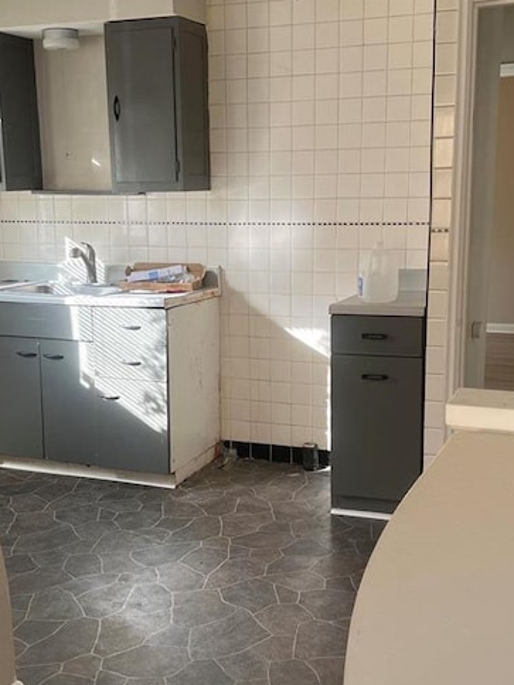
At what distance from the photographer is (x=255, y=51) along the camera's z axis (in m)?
4.21

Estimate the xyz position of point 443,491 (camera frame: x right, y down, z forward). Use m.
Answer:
(0.37, 0.30, 1.73)

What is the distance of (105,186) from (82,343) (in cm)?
97

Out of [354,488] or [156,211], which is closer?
[354,488]

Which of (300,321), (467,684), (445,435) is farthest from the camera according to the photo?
(300,321)

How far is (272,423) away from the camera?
4477 millimetres

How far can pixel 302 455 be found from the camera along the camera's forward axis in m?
4.42

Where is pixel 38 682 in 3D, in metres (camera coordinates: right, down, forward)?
(-0.64, 1.00, 2.48)

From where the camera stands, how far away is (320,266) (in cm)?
426

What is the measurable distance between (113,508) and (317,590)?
1.18m

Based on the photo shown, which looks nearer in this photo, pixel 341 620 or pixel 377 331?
pixel 341 620

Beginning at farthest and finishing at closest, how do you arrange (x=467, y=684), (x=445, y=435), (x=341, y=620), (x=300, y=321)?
(x=300, y=321), (x=445, y=435), (x=341, y=620), (x=467, y=684)

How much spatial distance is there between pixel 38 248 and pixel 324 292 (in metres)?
1.64

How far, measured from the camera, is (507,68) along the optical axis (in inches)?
194

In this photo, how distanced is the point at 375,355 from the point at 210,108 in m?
1.59

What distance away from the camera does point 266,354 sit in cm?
444

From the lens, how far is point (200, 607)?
2.94 meters

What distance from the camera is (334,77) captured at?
4097 mm

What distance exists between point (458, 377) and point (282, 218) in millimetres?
1239

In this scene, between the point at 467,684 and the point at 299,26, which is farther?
the point at 299,26

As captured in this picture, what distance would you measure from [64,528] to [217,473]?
945mm

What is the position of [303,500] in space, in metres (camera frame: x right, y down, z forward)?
(0.21, 0.73, 3.95)

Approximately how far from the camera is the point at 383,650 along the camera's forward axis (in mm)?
1815
